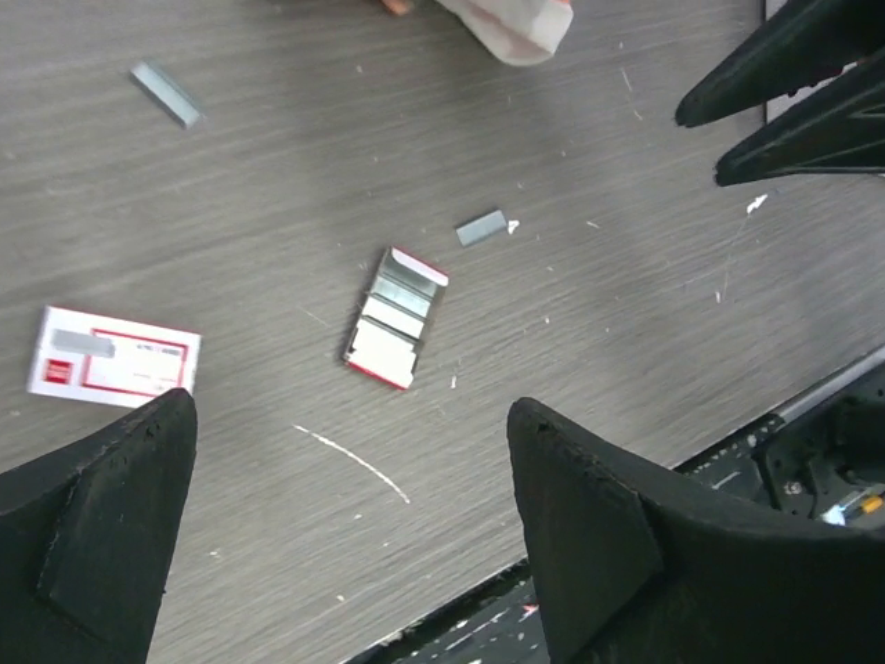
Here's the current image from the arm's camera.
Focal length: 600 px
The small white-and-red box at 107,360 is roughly 3.8cm across.
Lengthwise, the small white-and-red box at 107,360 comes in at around 6.7cm.
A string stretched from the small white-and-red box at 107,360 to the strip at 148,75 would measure 14.1cm.
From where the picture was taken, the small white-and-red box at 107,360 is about 26.8cm away.
